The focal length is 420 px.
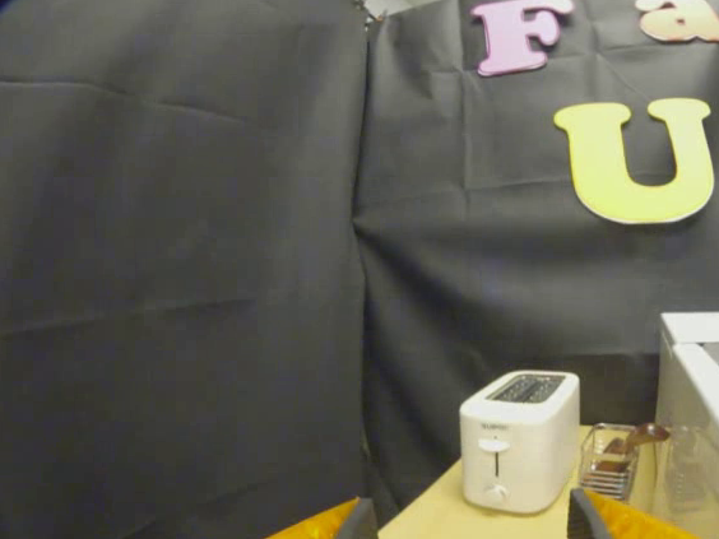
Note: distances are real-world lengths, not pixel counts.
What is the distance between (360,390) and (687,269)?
30.61 inches

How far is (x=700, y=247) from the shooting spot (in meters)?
0.573

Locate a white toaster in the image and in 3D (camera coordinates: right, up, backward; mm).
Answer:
[520,440], at (185, -232, -417)

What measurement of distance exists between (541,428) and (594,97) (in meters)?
0.812

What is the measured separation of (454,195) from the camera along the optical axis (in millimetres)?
877

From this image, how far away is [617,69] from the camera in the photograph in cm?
72.0

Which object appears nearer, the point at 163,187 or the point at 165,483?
the point at 165,483

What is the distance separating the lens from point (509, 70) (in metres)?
0.900

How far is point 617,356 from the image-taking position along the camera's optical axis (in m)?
0.647

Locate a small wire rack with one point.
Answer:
(616, 460)

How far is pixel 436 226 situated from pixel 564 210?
280 mm

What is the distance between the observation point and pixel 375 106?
1074 mm

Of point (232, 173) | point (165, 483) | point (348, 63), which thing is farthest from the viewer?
point (348, 63)

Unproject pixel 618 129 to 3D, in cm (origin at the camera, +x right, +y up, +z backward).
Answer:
(52.1, 36.5, -69.5)

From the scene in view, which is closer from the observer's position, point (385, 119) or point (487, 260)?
point (487, 260)

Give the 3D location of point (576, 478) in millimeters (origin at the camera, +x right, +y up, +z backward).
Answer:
(303, -347, -457)

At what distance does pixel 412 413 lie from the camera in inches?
35.79

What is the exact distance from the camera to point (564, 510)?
0.399 m

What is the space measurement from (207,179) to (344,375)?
561mm
